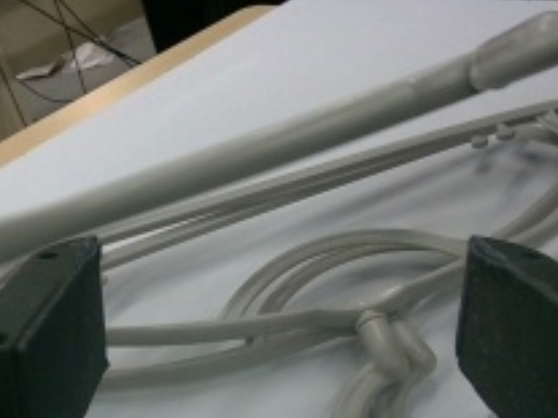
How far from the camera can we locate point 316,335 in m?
0.258

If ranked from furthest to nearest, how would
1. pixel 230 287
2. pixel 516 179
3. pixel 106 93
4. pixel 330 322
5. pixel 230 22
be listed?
pixel 230 22 > pixel 106 93 > pixel 516 179 > pixel 230 287 > pixel 330 322

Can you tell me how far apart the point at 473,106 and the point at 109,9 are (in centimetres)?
159.4

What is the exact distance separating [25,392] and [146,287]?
0.250 meters

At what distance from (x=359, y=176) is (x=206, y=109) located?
0.623 ft

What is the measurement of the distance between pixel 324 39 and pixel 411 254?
0.318 m

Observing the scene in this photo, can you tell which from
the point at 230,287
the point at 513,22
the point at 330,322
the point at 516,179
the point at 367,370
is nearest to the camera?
the point at 367,370

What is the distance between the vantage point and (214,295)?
300mm

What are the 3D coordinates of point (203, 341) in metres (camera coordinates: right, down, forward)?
(-0.034, 0.058, 0.254)

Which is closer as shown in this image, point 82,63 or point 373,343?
point 373,343

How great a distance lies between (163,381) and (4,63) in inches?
64.42

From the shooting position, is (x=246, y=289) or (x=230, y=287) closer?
(x=246, y=289)

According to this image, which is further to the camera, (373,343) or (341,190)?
(341,190)

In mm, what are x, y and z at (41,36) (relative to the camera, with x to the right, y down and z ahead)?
(-691, -501, 1672)

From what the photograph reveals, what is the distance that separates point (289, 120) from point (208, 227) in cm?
16.0

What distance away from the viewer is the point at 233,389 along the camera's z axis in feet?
0.815

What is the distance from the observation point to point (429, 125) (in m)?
0.403

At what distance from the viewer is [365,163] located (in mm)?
340

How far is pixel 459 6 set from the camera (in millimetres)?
561

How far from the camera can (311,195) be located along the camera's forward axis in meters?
0.334

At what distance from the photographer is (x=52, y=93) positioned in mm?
2335

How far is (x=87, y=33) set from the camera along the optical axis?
1.750 metres

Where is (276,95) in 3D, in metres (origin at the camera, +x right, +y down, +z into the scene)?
(-0.003, -0.092, 0.483)
